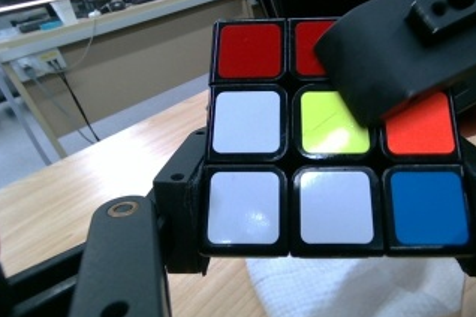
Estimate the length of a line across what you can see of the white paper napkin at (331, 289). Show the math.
Physical size ≈ 12.1 cm
Endpoints: (256, 289), (461, 289)
Size in the image = 461 − 256 = 205 px
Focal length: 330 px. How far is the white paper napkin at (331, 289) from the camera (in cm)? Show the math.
Depth = focal length × physical size ÷ size in the image = 330 × 12.1 ÷ 205 = 19.5 cm
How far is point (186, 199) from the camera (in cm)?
7.3
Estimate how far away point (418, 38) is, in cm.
7.0
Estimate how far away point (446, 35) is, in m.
0.069
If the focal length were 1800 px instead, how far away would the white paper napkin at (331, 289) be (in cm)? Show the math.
Depth = focal length × physical size ÷ size in the image = 1800 × 12.1 ÷ 205 = 106.2 cm
